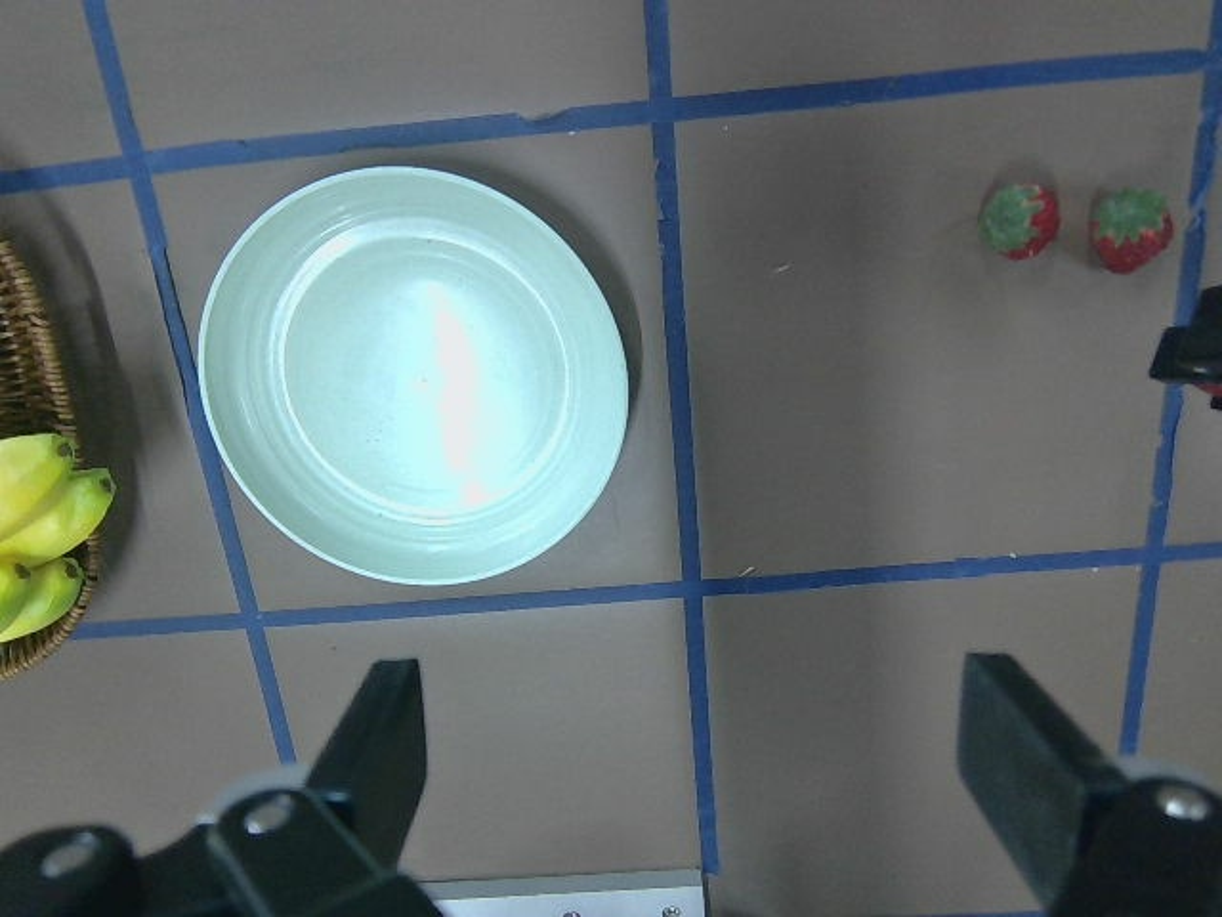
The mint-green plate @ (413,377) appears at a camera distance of 42.7 cm.
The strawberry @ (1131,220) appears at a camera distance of 37.7 cm.
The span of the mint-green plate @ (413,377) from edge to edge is 19.6 cm.
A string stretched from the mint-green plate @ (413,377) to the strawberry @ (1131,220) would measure 32.5 cm.
